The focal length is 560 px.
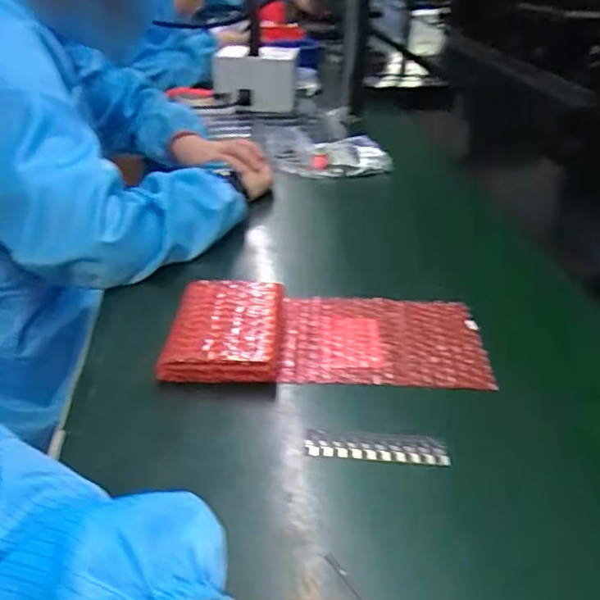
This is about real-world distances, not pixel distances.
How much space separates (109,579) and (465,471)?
0.24 metres

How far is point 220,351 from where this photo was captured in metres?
0.45

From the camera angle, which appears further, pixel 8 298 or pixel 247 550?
pixel 8 298

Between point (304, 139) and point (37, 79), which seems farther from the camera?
point (304, 139)

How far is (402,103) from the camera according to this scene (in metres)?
1.29

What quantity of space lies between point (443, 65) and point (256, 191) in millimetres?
1018

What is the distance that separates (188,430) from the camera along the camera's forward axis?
0.41 meters

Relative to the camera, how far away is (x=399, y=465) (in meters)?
0.39

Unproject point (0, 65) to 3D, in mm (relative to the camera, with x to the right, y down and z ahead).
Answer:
(-286, -224, 538)

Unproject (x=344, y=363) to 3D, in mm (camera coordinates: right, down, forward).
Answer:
(37, 52, 465)

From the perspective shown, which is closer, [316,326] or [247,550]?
[247,550]

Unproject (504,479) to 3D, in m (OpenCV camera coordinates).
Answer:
(0.137, 0.121, 0.378)

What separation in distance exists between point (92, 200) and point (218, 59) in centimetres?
64.4

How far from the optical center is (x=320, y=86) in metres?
1.15

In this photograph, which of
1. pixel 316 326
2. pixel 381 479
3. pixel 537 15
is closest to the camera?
pixel 381 479

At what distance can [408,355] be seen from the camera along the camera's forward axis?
0.47 metres

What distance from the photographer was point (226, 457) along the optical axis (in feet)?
1.28

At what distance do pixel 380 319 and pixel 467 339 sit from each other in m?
0.08

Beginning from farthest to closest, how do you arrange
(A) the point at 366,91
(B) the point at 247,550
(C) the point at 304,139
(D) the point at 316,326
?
(A) the point at 366,91, (C) the point at 304,139, (D) the point at 316,326, (B) the point at 247,550

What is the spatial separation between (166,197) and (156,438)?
266 millimetres

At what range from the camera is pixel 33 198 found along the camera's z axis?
1.734ft

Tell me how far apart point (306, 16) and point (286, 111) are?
1.24m

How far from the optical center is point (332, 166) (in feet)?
2.62
